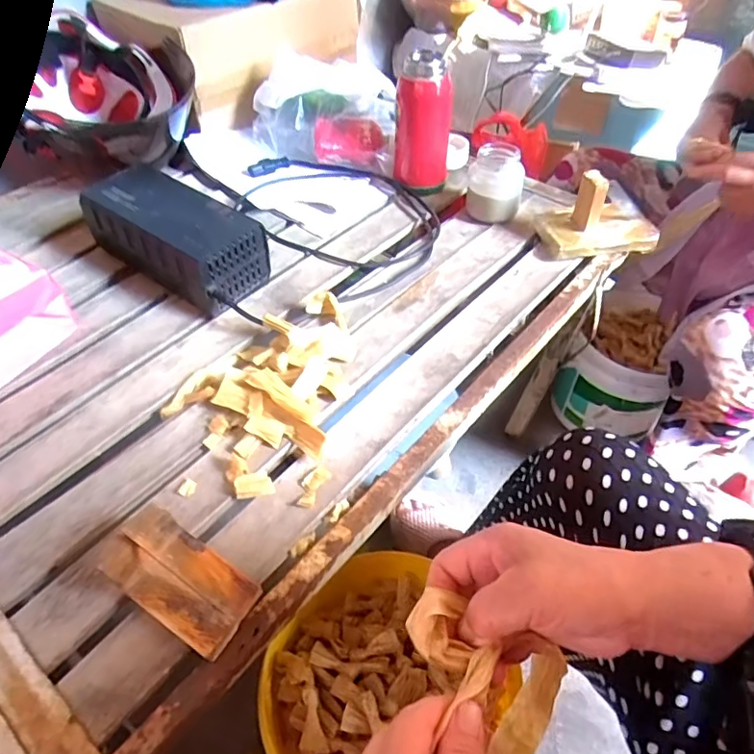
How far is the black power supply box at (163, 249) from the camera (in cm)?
67.8
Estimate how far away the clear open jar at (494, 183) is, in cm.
77.1
